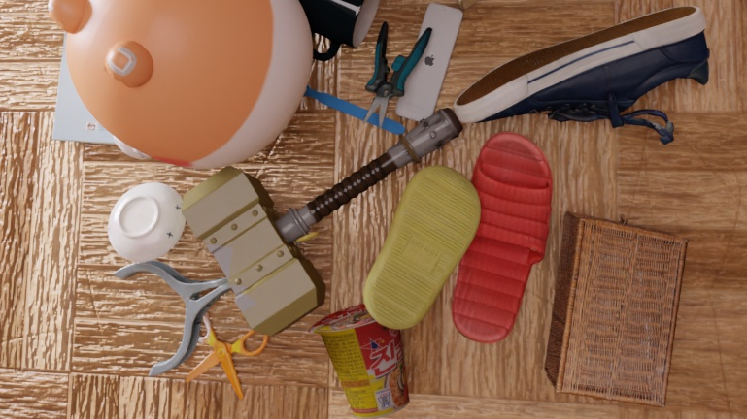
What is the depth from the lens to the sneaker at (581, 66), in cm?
101.4
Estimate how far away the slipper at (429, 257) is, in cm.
100.1
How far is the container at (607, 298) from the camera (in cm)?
96.6
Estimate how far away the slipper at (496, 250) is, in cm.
102.2
